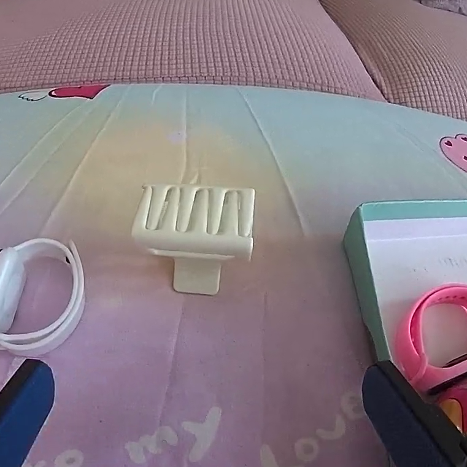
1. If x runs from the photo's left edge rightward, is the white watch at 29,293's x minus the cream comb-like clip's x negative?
yes
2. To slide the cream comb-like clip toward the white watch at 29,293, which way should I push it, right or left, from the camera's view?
left
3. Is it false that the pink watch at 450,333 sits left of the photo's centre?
yes
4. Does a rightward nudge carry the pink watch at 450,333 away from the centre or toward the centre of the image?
away from the centre
